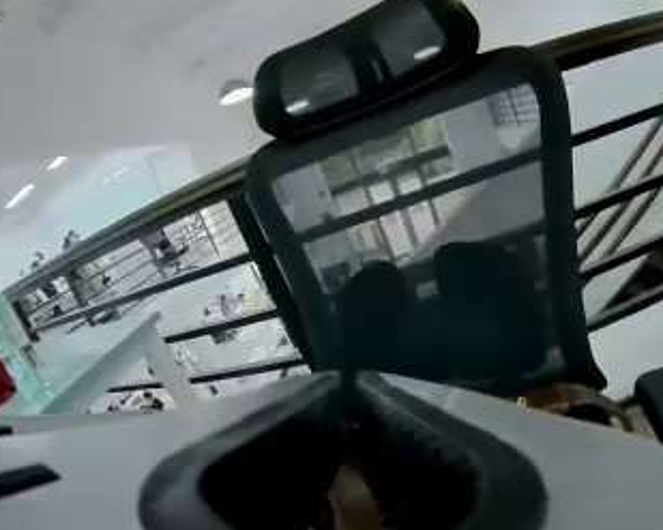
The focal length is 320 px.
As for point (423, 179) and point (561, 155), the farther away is point (423, 179).
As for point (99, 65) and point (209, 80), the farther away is point (209, 80).
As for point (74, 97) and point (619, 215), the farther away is point (74, 97).
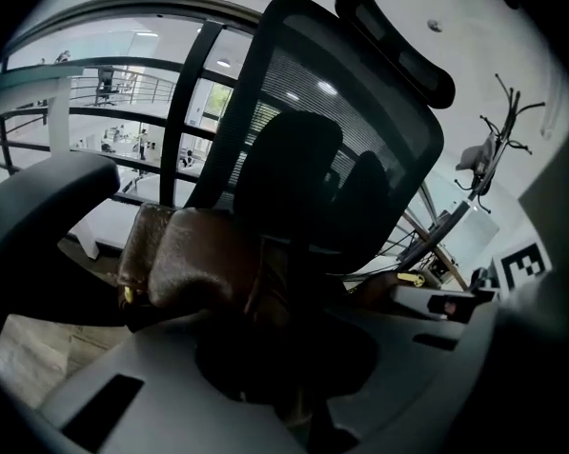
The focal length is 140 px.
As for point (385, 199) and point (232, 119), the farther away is point (385, 199).
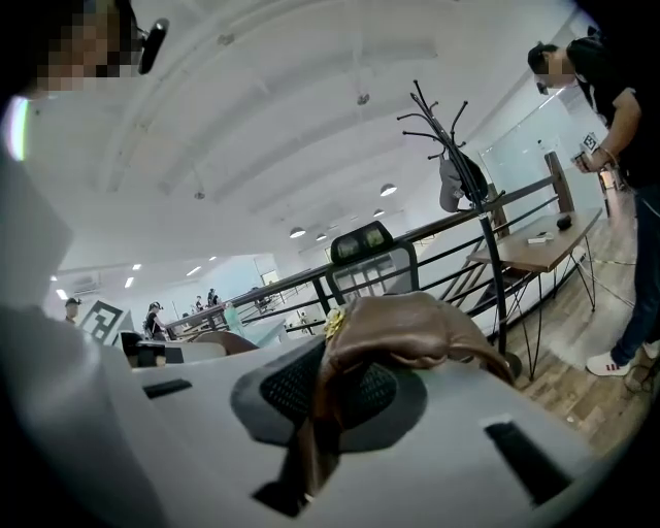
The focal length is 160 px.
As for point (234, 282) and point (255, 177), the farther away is point (234, 282).
